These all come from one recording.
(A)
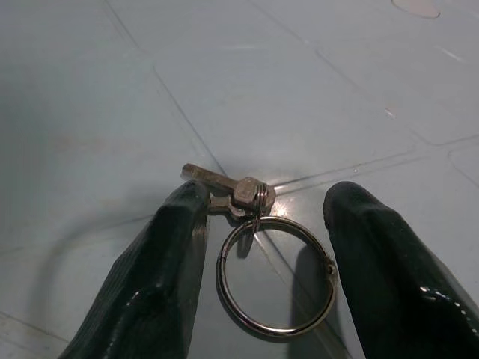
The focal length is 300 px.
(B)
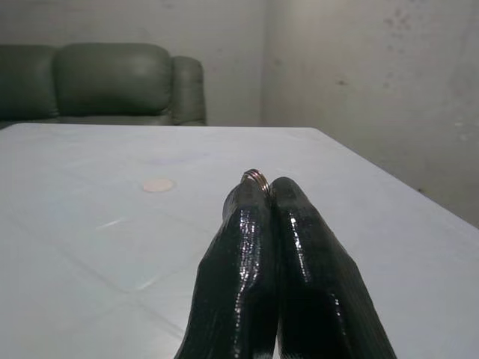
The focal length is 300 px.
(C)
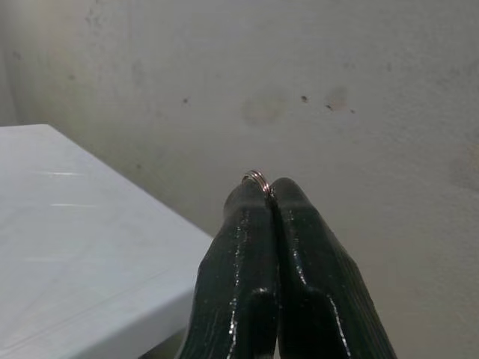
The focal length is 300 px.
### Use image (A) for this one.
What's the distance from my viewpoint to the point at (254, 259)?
11.0 cm.

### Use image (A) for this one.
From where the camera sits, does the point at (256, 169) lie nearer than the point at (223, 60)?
Yep.

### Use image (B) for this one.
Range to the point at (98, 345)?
21.1 cm.

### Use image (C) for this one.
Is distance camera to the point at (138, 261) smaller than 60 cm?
Yep.

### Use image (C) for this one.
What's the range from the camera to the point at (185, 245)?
33.4 cm.

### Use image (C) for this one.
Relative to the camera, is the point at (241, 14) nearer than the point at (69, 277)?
Nope.

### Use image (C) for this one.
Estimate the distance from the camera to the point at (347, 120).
38.6 cm.

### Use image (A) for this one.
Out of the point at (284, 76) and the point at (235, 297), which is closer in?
The point at (235, 297).

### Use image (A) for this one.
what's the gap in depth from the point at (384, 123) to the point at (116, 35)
3.3 cm.

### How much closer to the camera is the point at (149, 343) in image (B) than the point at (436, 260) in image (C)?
13.7 cm.

